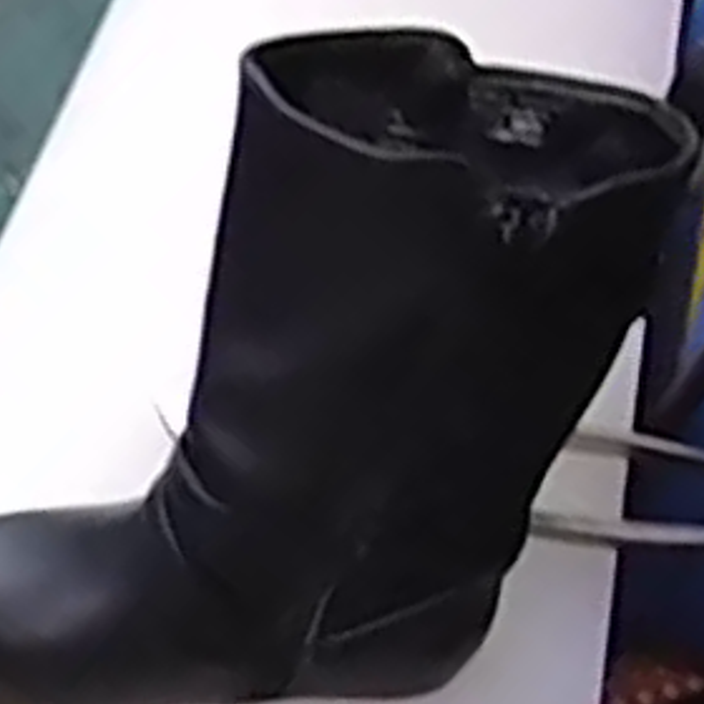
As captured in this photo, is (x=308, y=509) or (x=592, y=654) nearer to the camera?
(x=308, y=509)

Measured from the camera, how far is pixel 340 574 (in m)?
0.388

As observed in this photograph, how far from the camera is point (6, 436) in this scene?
0.460 m

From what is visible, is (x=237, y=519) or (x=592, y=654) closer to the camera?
(x=237, y=519)

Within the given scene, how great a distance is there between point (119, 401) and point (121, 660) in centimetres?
8.0

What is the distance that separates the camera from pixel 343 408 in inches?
14.43

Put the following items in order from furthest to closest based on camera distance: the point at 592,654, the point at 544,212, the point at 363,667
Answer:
the point at 592,654 → the point at 363,667 → the point at 544,212

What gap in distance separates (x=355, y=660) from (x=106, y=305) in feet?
0.448

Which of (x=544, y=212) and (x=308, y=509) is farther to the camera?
(x=308, y=509)

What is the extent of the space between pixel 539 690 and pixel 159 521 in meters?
0.155

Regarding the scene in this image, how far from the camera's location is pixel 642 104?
35.5cm

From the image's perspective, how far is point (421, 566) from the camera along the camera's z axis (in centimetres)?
39.4

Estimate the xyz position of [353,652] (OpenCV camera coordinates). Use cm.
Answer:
(0.1, 8.5, 41.4)

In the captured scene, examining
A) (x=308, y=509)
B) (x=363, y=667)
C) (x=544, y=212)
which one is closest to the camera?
(x=544, y=212)

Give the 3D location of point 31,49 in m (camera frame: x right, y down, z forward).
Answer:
(-0.156, -0.147, 0.720)

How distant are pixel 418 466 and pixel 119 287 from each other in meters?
0.136

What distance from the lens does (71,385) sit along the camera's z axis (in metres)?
0.452

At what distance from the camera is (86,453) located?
1.447 ft

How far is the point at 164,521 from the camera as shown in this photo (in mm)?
384

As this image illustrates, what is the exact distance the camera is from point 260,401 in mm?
368

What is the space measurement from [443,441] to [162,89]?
0.268 m

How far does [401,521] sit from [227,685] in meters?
0.079

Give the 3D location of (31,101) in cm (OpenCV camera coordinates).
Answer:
(-15.1, -11.7, 69.3)
